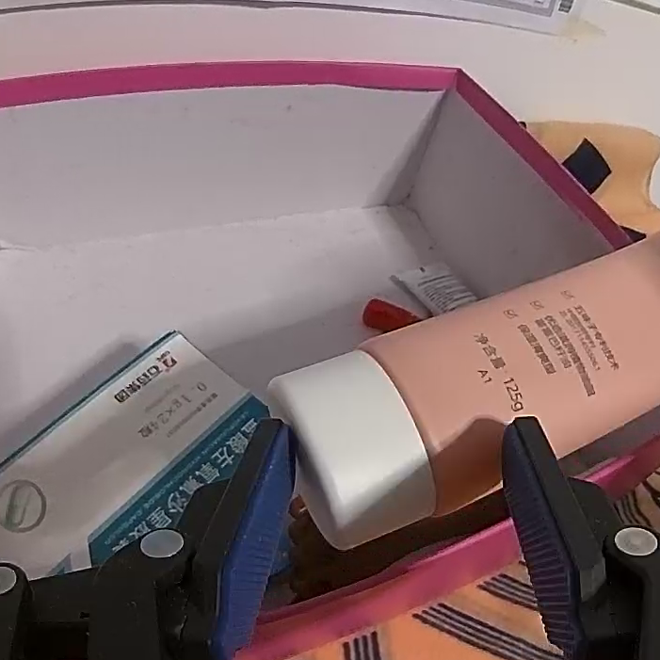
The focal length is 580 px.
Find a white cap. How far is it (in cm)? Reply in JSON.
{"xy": [359, 447], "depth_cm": 11.2}
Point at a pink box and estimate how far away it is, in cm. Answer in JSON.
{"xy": [66, 218], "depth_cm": 27.4}
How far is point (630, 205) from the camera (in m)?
0.506
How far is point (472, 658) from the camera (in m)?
0.196
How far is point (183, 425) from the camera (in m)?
0.190
